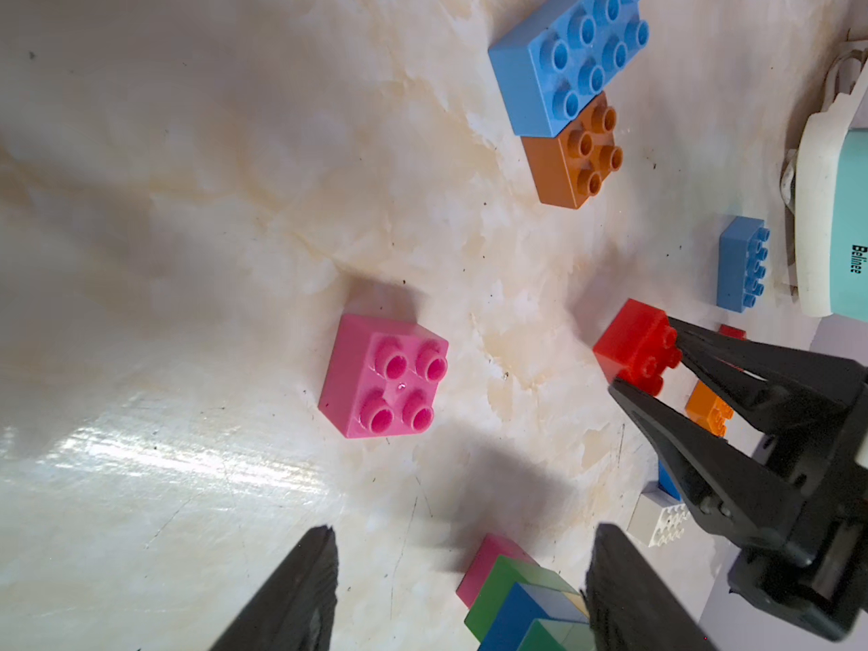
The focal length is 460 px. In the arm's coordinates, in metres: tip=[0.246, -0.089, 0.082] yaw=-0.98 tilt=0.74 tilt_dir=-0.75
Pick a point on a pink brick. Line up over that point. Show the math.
Pink brick: pixel (384, 376)
Going straight down, the gripper lands at: (328, 428)
Gap right in the image ≈ 0.013 m
Gap up in the image ≈ 0.017 m
Image right, in the arm's axes = (cos(yaw), sin(yaw)) = (cos(-0.98), sin(-0.98)) = (0.557, -0.830)
Image up, in the arm's axes = (-sin(yaw), cos(yaw)) = (0.830, 0.557)
Move = gap right * image right + gap up * image up = 0.013 * (0.557, -0.830) + 0.017 * (0.830, 0.557) = (0.021, -0.001) m
Target = tip + move = (0.246, -0.089) + (0.021, -0.001) = (0.267, -0.090) m
Distance to move = sqrt(0.021^2 + (-0.001)^2) = 0.021 m
Lined up to begin with (within 0.02 m)? 0.021 >= 0.02, so no
